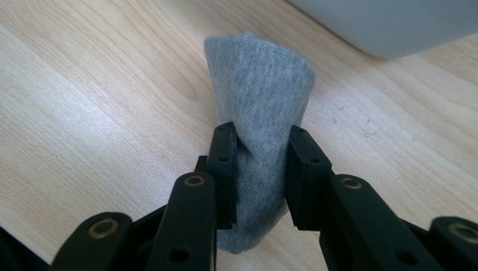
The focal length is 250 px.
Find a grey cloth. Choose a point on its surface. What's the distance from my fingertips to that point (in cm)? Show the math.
Where the fingertips would meet: pixel (257, 154), depth ≈ 11.2 cm
Grey cloth: pixel (263, 77), depth ≈ 8.3 cm
Ahead = object depth - fingertip depth = 8.3 - 11.2 = -2.9 cm
Right of the fingertips ≈ 0.0 cm
Down from the fingertips ≈ -2.8 cm
Straight-line distance = sqrt(ahead^2 + right^2 + down^2) = sqrt((-2.9)^2 + 0.0^2 + (-2.8)^2) = 4.0 cm
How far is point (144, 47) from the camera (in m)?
0.146
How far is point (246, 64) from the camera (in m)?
0.083
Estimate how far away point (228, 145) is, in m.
0.084
